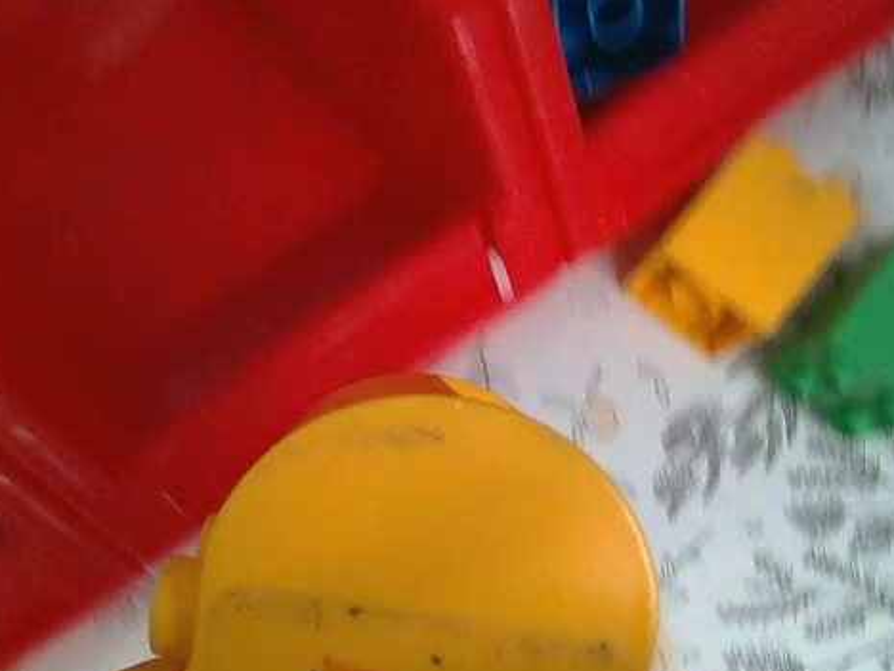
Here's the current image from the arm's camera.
Would a gripper nudging the yellow lego at <755, 241> straight to the image's vertical midline push it left or right?

left

To fix the centring error on the yellow lego at <755, 241>, should the camera be rotated right or left?

right

